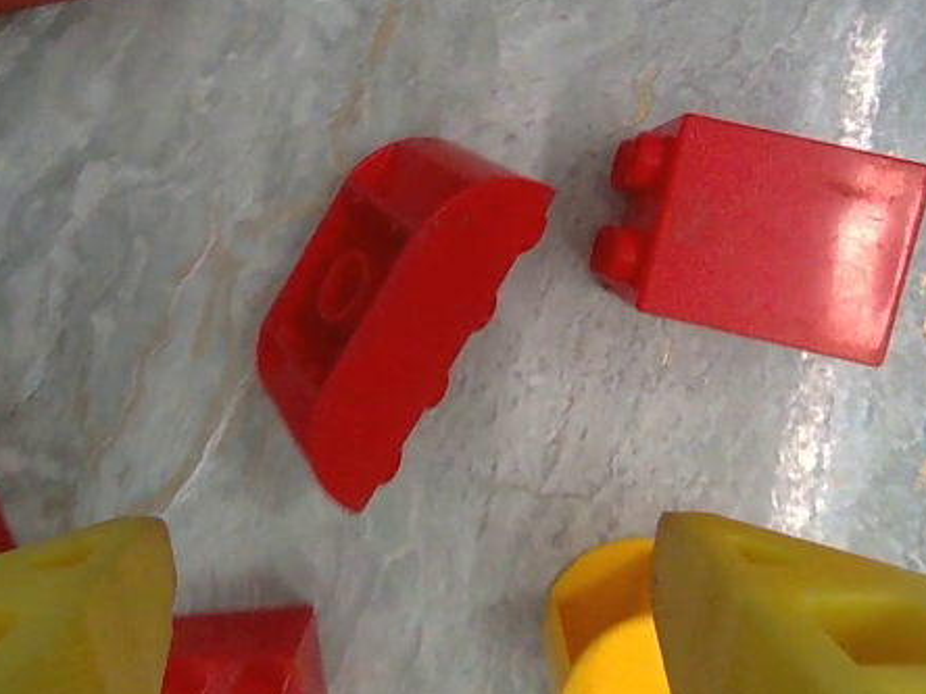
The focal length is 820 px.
If the image were flipped top to bottom before planning, on which side, right or left, would the red square brick seen at x=774, y=234 appear?
Answer:
right
If the arm must grab whichever item is horizontally nearer the left edge of the image, which does it take, the red square brick seen at x=774, y=234 or the red rounded brick seen at x=399, y=307?
Answer:
the red rounded brick
